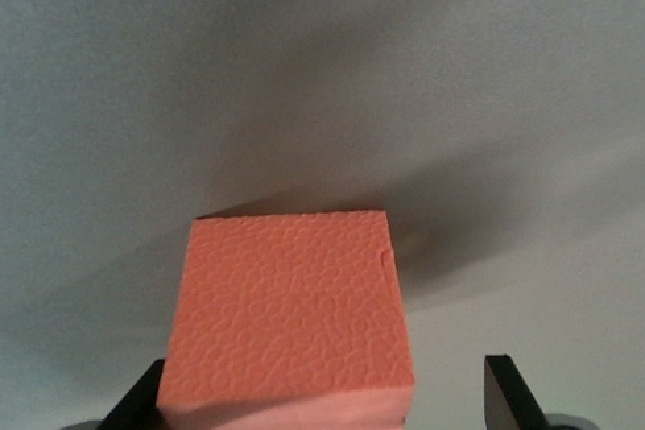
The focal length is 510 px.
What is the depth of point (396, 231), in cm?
17.1
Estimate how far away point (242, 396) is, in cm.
11.4
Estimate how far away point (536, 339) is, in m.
0.224
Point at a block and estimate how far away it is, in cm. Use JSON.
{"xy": [288, 384], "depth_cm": 11.7}
